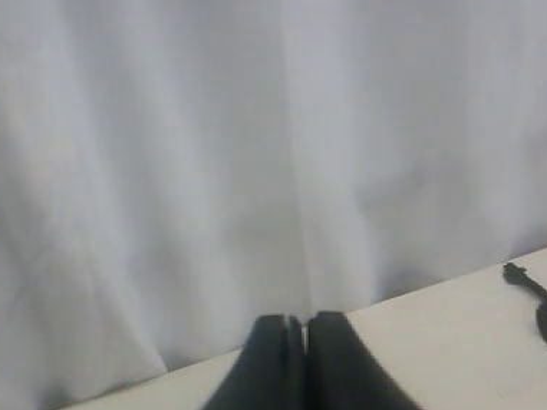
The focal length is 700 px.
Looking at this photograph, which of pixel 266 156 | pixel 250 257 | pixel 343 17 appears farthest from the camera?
pixel 250 257

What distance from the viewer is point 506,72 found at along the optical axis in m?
0.55

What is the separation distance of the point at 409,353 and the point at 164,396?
0.21 metres

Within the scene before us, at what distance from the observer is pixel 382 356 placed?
58.7 centimetres

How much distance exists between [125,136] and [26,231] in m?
0.09

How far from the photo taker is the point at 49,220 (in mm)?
483

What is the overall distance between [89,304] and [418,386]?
261 mm

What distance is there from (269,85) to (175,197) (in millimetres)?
110

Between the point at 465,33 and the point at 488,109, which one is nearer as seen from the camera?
the point at 465,33

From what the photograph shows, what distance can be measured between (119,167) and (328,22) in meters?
0.18

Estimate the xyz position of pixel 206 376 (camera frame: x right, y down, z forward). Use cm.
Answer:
(-5.7, 14.5, 60.1)

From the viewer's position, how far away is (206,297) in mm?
589

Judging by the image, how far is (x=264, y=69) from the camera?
49.7 centimetres

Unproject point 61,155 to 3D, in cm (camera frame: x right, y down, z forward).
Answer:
(-13.7, -3.2, 46.3)

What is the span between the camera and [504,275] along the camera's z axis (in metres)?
0.64

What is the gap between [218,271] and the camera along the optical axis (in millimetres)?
580

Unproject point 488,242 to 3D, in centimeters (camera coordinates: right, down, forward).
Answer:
(19.9, 3.5, 64.7)

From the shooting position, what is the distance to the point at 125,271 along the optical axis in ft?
1.79

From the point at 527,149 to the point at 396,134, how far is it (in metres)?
0.13

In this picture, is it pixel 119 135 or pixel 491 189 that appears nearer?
pixel 119 135

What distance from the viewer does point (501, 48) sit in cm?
53.8

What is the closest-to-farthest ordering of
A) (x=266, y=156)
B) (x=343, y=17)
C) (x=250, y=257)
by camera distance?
(x=343, y=17) → (x=266, y=156) → (x=250, y=257)

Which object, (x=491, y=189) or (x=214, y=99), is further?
(x=491, y=189)
